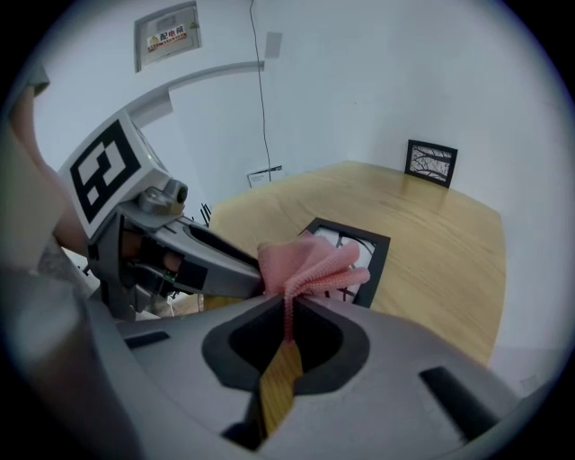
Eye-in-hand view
far object the bunched pink cloth vs the spot at (312, 234): the spot at (312, 234)
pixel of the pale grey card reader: not in frame
